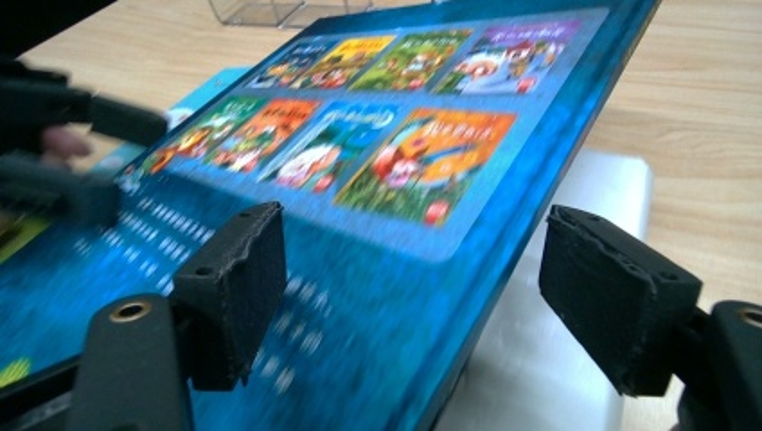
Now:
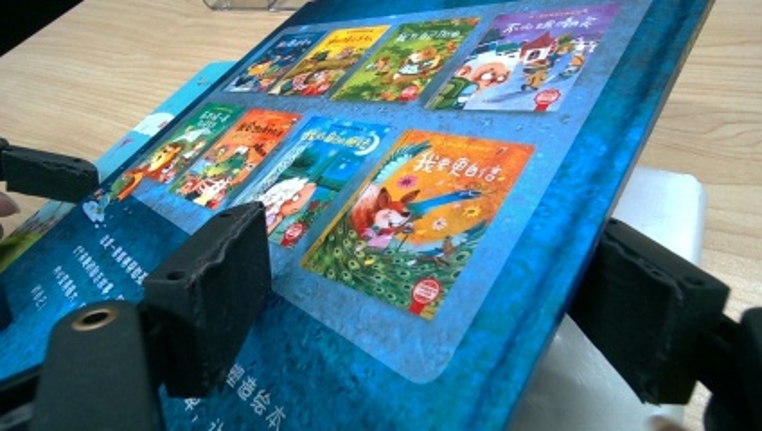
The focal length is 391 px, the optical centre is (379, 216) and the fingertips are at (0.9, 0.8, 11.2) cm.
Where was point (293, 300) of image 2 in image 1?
[329, 225]
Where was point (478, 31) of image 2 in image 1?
[472, 39]
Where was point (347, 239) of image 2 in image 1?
[371, 183]
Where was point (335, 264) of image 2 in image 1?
[361, 200]
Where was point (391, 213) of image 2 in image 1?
[406, 163]
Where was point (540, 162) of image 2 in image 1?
[521, 125]
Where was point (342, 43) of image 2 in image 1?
[354, 49]
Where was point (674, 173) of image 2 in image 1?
[628, 157]
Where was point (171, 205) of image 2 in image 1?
[205, 173]
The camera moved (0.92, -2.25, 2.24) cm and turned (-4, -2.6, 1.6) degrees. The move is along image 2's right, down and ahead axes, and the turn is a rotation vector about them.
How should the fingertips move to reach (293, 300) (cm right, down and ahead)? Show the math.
Match in image 1: (329, 225)
Lens distortion: small
With the camera's turn undone = (329, 225) rotated by (4, 2.6, -1.6) degrees = (347, 199)
Shift in y = 199 − 300 = -101 px
Pixels from centre = 199 − 216 = -17 px
Depth = (focal length × move down − pixels from centre × move ahead) ÷ shift = (391 × (-2.25) − (-17) × 2.24) ÷ (-101) = (-879.75 − (-38.08)) ÷ (-101) = -841.67 ÷ (-101) = 8.3 cm
Right of the camera = (x − centre x) × depth ÷ focal length = (293 − 379) × 8.3 ÷ 391 = -1.8 cm
Down from the camera = (y − centre y) × depth ÷ focal length = (300 − 216) × 8.3 ÷ 391 = 1.8 cm
Offset = (right, down, depth) − fingertips = (-1.8, 1.8, 8.3) − (0.9, 0.8, 11.2) = (-2.7, 1.0, -2.9) cm
Would closing now pinch that exact spot? maybe
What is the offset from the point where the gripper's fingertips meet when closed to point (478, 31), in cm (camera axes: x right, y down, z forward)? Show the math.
Match in image 1: (472, 39)
Lens distortion: small
With the camera's turn undone = (472, 39) rotated by (4, 2.6, -1.6) degrees = (489, 0)
Shift in y = 0 − 31 = -31 px
Pixels from centre = 0 − 216 = -216 px
Depth = (focal length × move down − pixels from centre × move ahead) ÷ shift = (391 × (-2.25) − (-216) × 2.24) ÷ (-31) = (-879.75 − (-483.84)) ÷ (-31) = -395.91 ÷ (-31) = 12.8 cm
Right of the camera = (x − centre x) × depth ÷ focal length = (478 − 379) × 12.8 ÷ 391 = 3.2 cm
Down from the camera = (y − centre y) × depth ÷ focal length = (31 − 216) × 12.8 ÷ 391 = -6.1 cm
Offset = (right, down, depth) − fingertips = (3.2, -6.1, 12.8) − (0.9, 0.8, 11.2) = (2.3, -6.9, 1.6) cm
Would closing now pinch that exact spot? no
